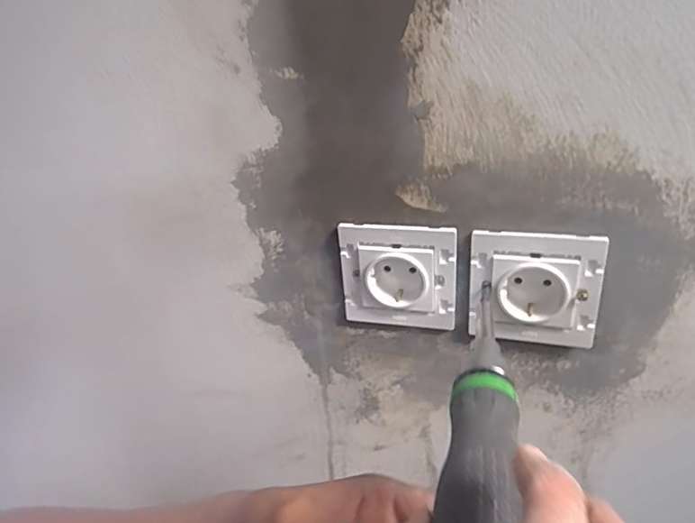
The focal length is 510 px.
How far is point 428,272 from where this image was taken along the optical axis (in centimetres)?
36.6

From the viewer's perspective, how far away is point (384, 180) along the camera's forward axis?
0.341 meters

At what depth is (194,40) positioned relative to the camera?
0.335 meters

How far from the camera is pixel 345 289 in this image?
39.4cm

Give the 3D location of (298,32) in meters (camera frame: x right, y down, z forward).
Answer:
(-0.030, -0.140, 0.315)

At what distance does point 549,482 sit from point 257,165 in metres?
0.286

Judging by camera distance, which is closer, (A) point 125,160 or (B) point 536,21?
(B) point 536,21

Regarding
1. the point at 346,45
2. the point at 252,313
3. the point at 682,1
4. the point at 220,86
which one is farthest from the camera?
the point at 252,313

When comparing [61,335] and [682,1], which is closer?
[682,1]

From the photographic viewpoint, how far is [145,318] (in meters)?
0.466

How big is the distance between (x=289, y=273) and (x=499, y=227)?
16.3 centimetres

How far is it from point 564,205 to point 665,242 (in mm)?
64

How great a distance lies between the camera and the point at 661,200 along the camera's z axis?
0.993 ft

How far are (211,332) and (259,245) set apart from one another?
4.42 inches

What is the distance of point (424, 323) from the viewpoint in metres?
0.389

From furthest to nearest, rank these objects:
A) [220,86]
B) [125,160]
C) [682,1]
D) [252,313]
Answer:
[252,313] > [125,160] > [220,86] > [682,1]

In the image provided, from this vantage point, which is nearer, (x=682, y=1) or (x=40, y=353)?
(x=682, y=1)

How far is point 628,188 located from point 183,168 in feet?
0.987

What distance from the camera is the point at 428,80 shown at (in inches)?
12.19

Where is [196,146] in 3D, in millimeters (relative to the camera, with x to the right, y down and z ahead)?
(-109, -83, 373)

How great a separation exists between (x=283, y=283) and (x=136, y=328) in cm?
16.1

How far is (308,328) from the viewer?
0.427 meters

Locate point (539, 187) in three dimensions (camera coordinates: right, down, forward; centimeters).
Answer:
(11.9, -4.6, 32.0)
